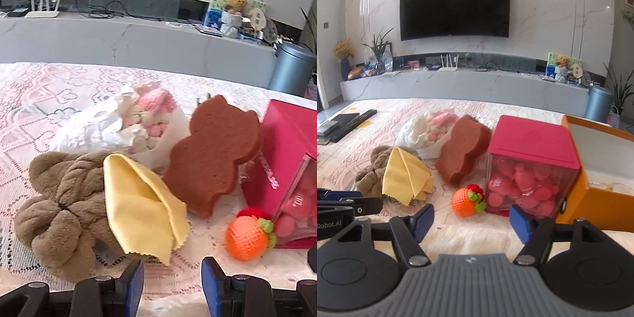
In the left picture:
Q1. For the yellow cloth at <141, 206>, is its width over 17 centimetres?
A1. No

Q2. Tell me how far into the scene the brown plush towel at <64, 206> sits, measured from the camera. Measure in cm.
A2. ~24.4 centimetres

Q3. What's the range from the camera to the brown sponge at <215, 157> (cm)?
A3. ~31.4 centimetres

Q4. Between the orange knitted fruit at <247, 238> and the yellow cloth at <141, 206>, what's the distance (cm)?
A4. ~10.6 centimetres

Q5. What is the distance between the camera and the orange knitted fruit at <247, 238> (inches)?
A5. ~11.0 inches

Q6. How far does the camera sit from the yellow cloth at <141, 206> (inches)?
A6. ~9.7 inches

